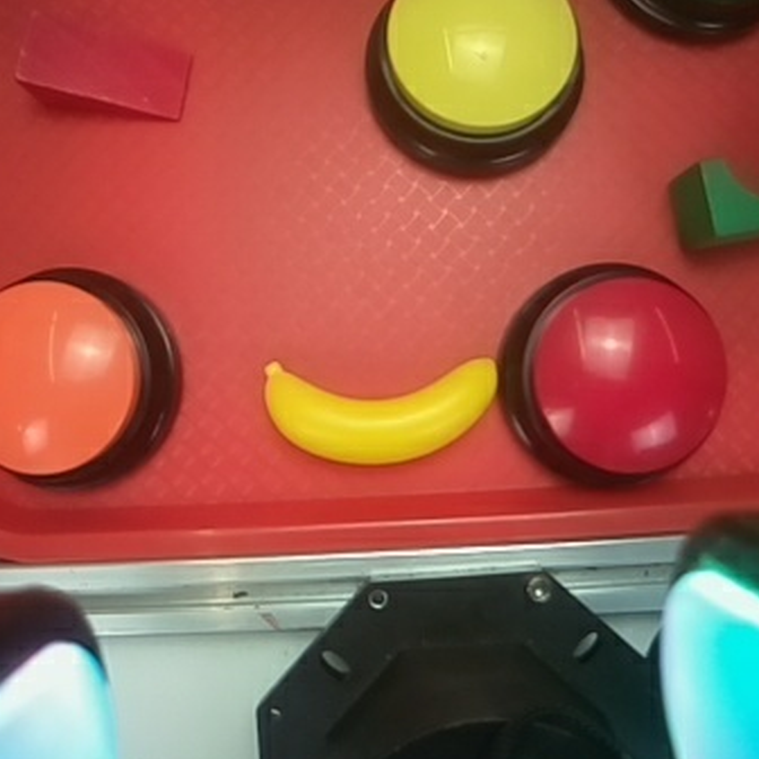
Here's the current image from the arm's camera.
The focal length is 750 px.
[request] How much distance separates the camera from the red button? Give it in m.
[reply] about 0.260 meters
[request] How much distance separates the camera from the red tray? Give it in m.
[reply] about 0.299 meters
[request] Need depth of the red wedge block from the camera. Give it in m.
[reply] about 0.292 meters
